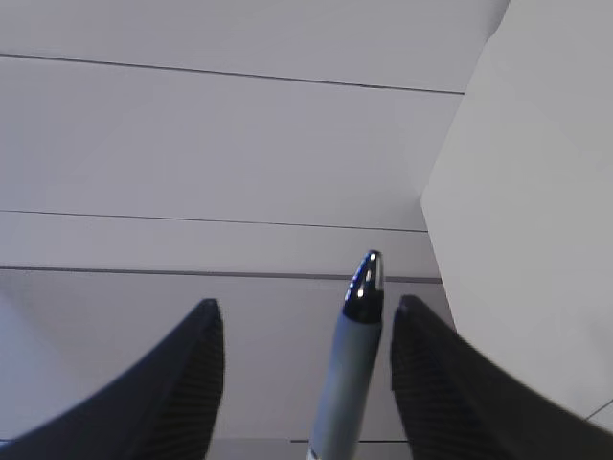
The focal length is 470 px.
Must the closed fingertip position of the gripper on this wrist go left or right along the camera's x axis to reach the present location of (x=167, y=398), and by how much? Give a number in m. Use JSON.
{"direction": "left", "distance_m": 0.022}

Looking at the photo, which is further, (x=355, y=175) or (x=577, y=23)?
(x=355, y=175)

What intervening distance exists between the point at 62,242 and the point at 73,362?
0.945 feet

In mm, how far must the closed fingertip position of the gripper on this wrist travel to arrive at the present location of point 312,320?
1178

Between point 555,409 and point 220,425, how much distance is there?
1.11m

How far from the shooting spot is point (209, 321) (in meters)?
0.10

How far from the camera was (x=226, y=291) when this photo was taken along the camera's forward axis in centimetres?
127.0

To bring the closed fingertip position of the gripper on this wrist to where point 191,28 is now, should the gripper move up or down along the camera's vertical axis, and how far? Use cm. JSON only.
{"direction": "up", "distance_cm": 33.6}

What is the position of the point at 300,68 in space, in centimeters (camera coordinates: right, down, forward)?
(-1.5, -26.3, 86.7)

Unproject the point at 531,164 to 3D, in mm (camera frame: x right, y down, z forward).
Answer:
(325, -69, 690)

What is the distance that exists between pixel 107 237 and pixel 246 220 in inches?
13.56

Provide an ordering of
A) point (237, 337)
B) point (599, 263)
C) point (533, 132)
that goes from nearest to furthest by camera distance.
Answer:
point (599, 263), point (533, 132), point (237, 337)

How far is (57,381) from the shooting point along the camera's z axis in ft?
3.47

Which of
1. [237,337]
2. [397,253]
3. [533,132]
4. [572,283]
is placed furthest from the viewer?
[397,253]

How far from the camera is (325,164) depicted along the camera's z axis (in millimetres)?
1040

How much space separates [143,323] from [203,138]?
1.688 feet

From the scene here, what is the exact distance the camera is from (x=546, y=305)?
0.64 metres

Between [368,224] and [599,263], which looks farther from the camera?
[368,224]

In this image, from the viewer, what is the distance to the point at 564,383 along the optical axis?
595mm

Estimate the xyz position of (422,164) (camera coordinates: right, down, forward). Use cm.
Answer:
(25.8, -10.7, 106.1)

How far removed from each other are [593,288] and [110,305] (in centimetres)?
105.3

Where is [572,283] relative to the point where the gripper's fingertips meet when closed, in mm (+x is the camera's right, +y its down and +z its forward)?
(329, 63, 468)

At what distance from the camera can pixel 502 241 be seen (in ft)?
2.49

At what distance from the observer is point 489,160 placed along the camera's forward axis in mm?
812

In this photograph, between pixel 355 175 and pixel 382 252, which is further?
pixel 382 252

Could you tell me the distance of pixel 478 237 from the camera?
839mm

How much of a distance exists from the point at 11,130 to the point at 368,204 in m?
0.77
